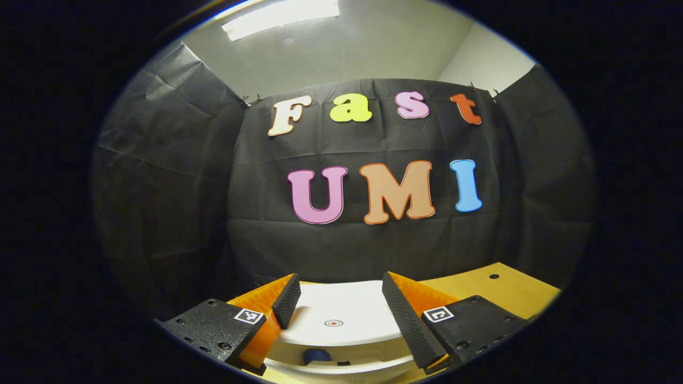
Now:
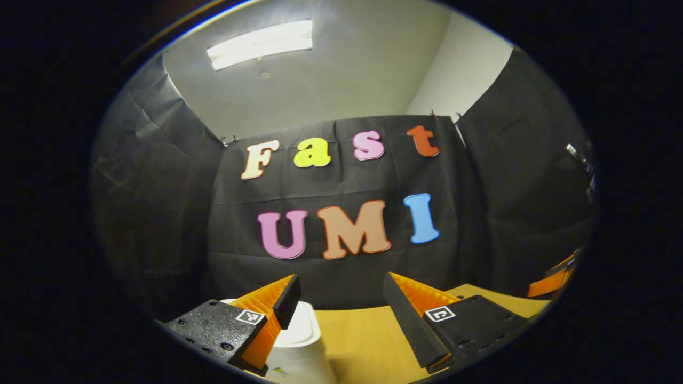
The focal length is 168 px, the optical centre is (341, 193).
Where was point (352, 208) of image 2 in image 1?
[398, 167]
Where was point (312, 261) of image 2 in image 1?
[350, 226]
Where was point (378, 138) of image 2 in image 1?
[421, 99]
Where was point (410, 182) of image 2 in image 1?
[455, 147]
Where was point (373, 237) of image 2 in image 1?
[418, 201]
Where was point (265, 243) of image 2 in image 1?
[296, 205]
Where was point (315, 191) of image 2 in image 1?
[355, 146]
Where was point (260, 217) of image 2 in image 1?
[291, 176]
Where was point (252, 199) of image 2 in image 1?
[281, 156]
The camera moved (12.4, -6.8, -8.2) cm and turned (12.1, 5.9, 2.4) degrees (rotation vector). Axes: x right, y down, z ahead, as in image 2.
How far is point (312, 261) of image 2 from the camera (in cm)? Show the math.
Same point in image 1: (350, 226)
Lens distortion: too large to triangulate
Depth ≈ 79.4 cm
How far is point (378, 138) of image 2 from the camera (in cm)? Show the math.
Same point in image 1: (421, 99)
Lens distortion: too large to triangulate
Depth ≈ 99.4 cm
